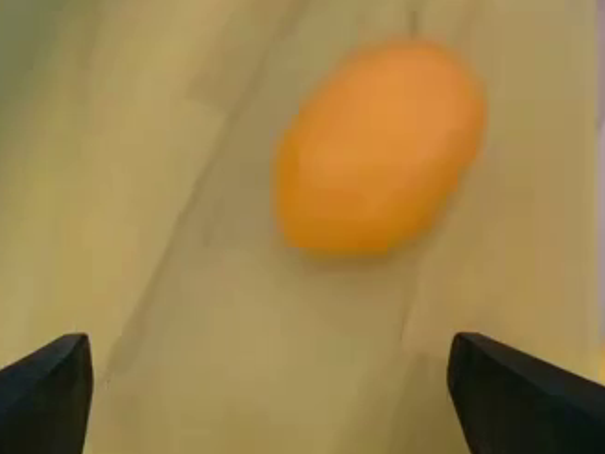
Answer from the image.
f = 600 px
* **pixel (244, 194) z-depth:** 0.236 metres
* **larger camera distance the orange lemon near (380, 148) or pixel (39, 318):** Pixel (39, 318)
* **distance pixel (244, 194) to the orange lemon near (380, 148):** 0.069 metres
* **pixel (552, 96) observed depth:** 0.248 metres
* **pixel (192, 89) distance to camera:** 0.249 metres
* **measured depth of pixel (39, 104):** 0.231 metres
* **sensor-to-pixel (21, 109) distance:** 0.218 metres
